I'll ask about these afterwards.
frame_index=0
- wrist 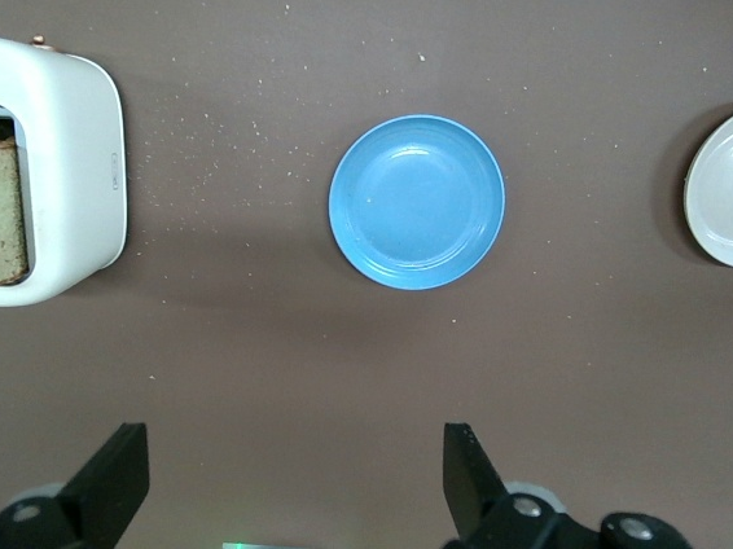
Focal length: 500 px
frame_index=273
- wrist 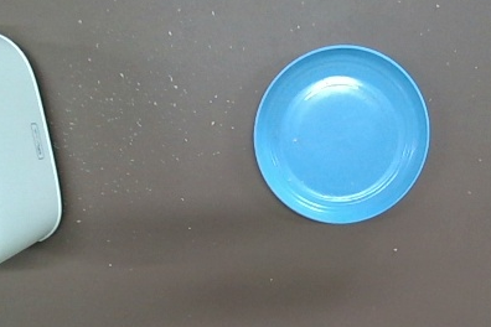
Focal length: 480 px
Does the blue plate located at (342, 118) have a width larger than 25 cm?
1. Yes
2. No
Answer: 2. No
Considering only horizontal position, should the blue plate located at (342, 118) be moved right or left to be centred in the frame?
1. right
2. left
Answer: 2. left
